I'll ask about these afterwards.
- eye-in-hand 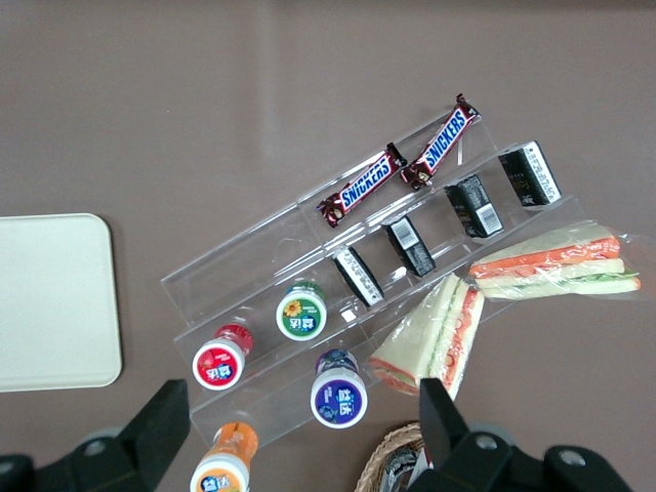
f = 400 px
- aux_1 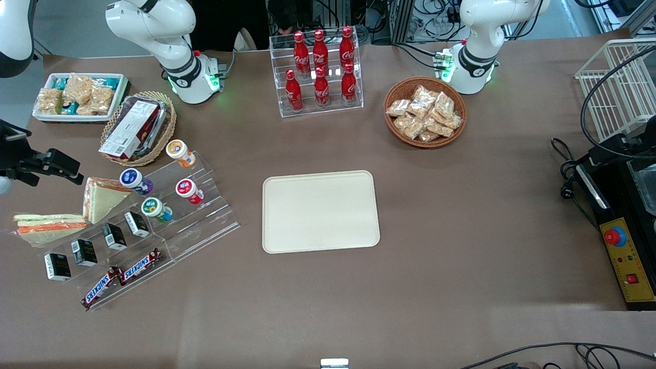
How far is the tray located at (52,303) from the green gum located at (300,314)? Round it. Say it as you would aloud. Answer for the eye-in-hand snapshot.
Forty-three centimetres.
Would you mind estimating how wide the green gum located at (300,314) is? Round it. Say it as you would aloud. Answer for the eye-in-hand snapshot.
Six centimetres.
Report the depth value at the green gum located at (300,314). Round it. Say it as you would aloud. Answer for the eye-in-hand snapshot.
Forty-four centimetres.
